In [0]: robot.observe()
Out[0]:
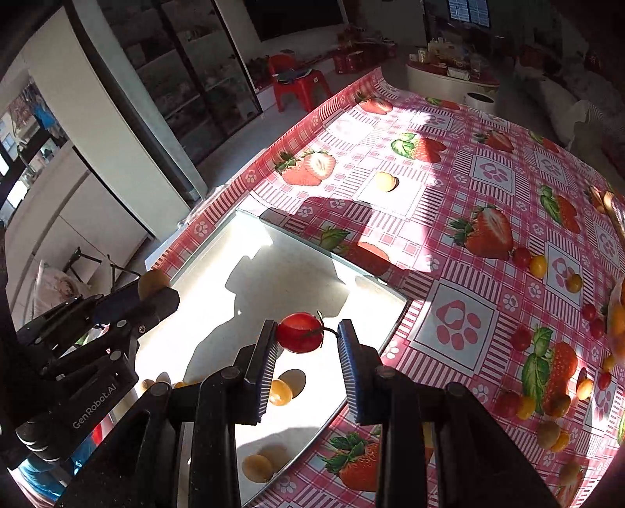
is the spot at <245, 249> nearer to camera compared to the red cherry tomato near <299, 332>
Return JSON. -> {"answer": false}
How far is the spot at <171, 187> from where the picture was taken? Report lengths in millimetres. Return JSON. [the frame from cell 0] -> {"answer_mm": 1146}
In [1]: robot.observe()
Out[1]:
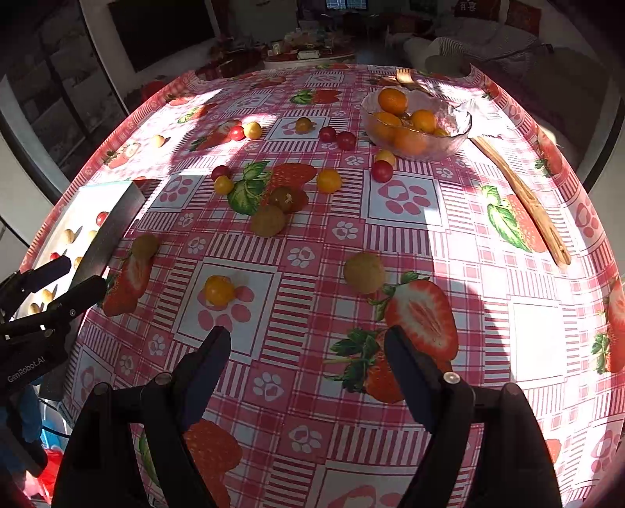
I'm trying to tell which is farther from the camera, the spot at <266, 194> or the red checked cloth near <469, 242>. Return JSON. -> {"answer": "spot at <266, 194>"}
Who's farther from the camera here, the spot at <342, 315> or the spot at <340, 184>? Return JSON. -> {"answer": "spot at <340, 184>"}
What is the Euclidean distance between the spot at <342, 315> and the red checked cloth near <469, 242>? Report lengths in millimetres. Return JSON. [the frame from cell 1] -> {"answer_mm": 121}
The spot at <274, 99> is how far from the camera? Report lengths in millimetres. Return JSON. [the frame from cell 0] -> {"answer_mm": 1800}
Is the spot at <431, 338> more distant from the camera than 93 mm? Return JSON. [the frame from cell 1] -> {"answer": true}
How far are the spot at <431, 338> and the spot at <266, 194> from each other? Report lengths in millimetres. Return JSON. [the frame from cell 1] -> {"answer_mm": 182}
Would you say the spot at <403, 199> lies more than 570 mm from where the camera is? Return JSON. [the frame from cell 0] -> {"answer": false}
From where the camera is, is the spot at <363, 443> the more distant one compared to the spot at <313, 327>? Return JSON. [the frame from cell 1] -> {"answer": false}
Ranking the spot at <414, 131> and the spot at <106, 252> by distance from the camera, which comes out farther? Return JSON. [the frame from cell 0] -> {"answer": "spot at <106, 252>"}
